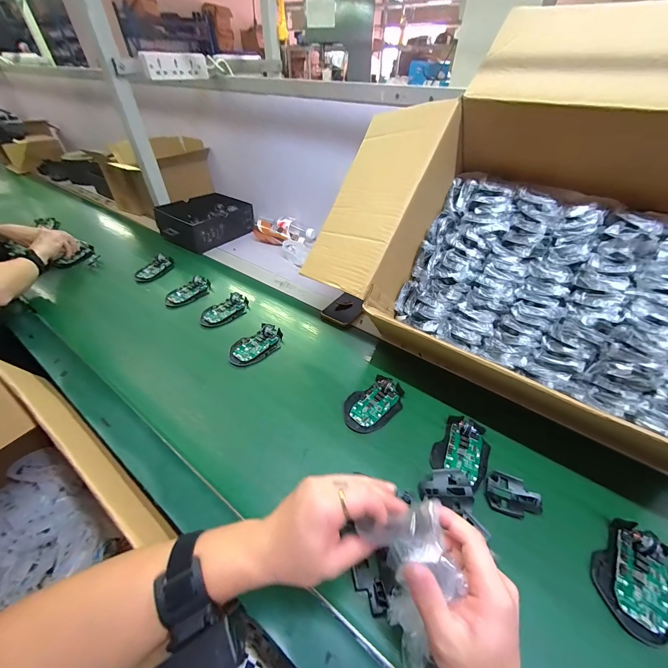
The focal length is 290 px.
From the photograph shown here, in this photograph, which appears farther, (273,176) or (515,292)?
(273,176)

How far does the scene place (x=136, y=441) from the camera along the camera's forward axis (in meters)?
0.444

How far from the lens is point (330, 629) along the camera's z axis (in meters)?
0.303

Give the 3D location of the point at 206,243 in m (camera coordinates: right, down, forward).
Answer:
(-0.372, -0.263, 0.854)

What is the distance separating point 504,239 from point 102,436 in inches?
29.25

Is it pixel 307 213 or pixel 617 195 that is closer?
pixel 617 195

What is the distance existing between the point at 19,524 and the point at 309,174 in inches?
41.28

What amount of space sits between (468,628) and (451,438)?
244 millimetres

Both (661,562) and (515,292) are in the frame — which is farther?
(515,292)

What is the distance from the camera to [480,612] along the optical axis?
0.230 metres

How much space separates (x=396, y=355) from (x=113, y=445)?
1.981 feet

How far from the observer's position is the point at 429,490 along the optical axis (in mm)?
388

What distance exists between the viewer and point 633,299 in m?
0.446

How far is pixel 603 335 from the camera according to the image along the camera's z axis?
452 mm

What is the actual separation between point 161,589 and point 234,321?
18.94 inches

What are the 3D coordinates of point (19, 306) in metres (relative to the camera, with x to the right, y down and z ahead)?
(-0.722, -0.064, 0.673)

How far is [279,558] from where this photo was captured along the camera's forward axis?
0.260 meters

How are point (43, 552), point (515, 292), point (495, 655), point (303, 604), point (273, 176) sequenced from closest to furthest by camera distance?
point (495, 655)
point (303, 604)
point (515, 292)
point (43, 552)
point (273, 176)

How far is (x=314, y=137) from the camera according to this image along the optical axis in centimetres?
81.1

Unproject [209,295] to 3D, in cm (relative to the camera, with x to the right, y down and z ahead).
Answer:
(-30.7, -9.5, 72.6)

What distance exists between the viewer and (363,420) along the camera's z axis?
1.545ft

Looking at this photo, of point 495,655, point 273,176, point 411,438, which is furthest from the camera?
point 273,176

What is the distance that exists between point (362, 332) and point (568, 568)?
0.455 m
